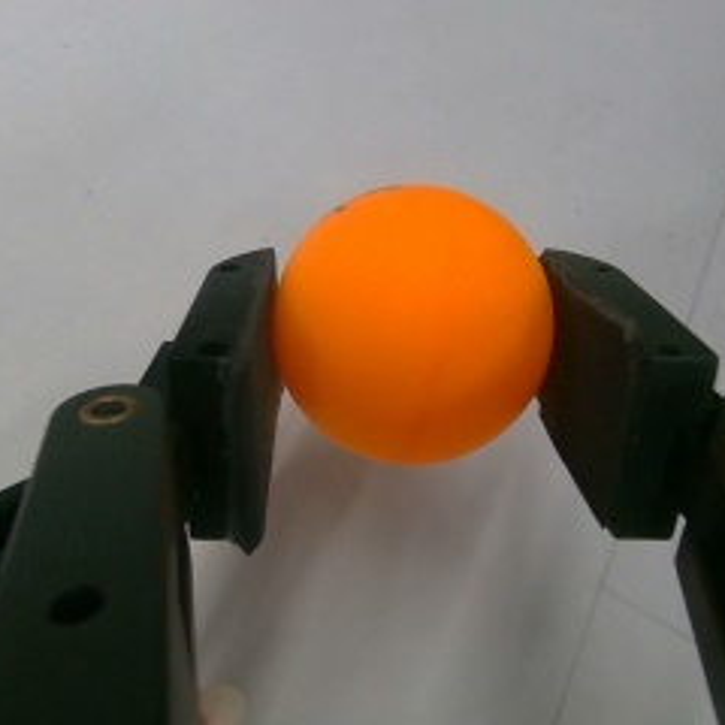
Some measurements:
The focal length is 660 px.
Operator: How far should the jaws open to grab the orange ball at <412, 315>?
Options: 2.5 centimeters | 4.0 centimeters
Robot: 4.0 centimeters
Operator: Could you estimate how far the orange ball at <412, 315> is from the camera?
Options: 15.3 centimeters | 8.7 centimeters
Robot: 8.7 centimeters
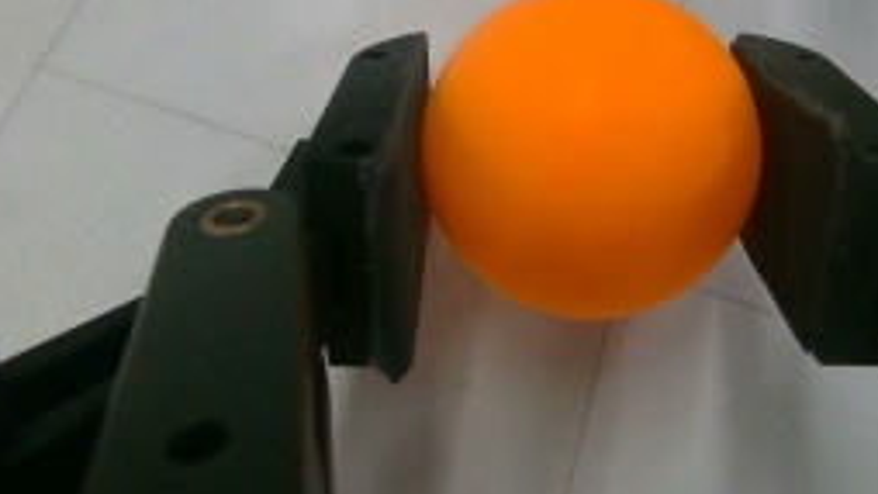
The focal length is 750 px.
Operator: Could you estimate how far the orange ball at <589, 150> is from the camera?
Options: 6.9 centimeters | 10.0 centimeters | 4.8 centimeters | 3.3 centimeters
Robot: 6.9 centimeters
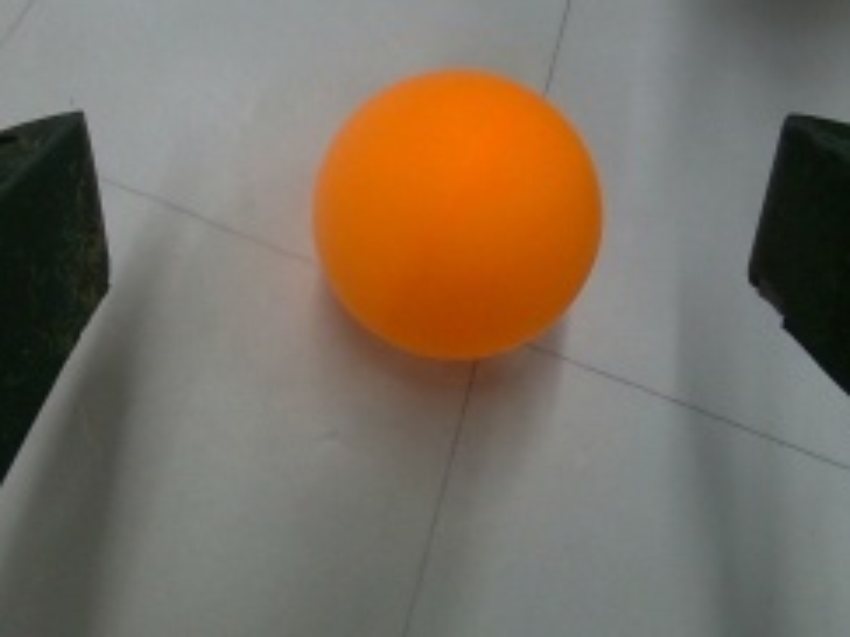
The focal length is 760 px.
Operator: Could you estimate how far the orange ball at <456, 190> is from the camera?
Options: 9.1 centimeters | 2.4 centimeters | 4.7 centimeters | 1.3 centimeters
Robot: 9.1 centimeters
